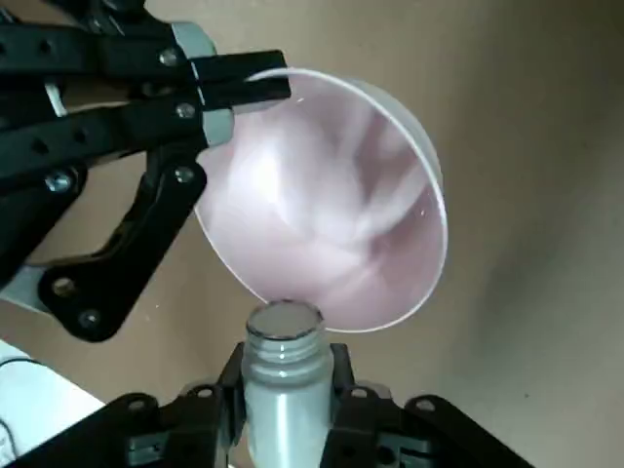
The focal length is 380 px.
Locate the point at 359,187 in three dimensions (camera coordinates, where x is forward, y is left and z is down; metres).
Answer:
(0.193, -0.023, -0.026)

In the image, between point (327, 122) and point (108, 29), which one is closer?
point (108, 29)

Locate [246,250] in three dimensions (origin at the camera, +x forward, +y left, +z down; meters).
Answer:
(0.200, 0.036, 0.006)

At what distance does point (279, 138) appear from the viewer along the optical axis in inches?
7.51

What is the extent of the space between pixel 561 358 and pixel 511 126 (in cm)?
20.4

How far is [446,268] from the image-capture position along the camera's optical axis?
0.345 m

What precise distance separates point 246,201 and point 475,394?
29.9cm

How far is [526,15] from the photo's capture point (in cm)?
28.8

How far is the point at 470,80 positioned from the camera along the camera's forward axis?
310mm

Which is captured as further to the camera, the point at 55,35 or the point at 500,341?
the point at 500,341

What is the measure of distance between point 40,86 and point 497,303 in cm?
34.9

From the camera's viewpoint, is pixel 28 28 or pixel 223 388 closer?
pixel 28 28

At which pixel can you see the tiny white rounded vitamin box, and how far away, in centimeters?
(284,376), 11.9 centimeters

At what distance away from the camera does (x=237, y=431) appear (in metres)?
0.120

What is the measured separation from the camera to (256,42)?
1.199 ft

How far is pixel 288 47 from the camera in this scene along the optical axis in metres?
0.356

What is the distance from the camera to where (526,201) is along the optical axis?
31.3 cm

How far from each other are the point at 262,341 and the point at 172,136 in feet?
0.227
